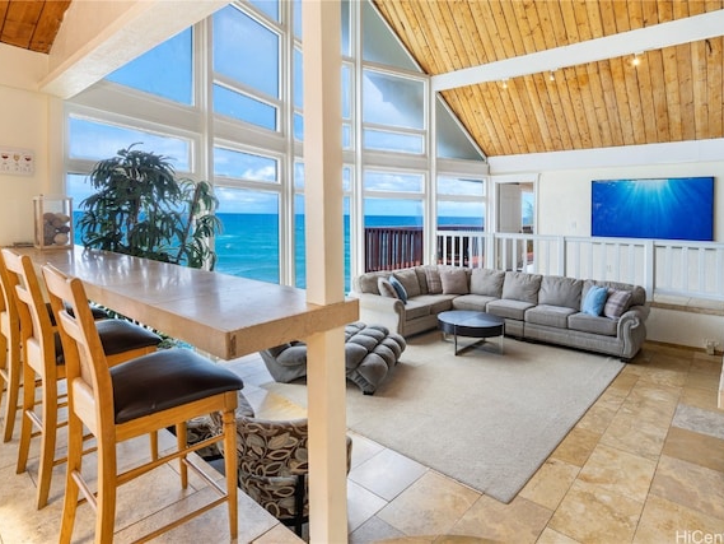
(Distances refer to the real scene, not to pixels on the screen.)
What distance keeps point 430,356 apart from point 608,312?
2.11m

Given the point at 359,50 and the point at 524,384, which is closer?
the point at 524,384

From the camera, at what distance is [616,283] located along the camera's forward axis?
5260 mm

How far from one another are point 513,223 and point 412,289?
389 centimetres

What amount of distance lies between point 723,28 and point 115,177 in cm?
682

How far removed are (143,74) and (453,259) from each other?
18.4 feet

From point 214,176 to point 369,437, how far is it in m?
3.35

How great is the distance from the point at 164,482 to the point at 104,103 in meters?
3.35

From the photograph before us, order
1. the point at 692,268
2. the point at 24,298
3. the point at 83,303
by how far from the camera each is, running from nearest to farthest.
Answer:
the point at 83,303
the point at 24,298
the point at 692,268

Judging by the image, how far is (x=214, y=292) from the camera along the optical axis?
1545 millimetres

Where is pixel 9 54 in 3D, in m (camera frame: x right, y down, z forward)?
(-2.68, -1.66, 3.36)

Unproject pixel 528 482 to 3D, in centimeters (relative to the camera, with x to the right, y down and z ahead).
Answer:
(101, 127, 259)

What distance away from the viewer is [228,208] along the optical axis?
5239 millimetres

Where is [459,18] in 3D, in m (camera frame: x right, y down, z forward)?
(1.48, -3.81, 6.45)

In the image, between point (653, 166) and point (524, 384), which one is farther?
point (653, 166)

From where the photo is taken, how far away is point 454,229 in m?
8.55

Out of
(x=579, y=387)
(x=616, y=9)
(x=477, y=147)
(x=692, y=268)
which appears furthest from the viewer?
(x=477, y=147)

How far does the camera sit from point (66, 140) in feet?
12.2

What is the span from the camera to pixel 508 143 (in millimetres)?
8180

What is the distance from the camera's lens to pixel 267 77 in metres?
5.58

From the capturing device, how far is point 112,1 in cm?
254

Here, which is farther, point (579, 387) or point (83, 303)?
point (579, 387)

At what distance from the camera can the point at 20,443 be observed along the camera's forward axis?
6.99 feet
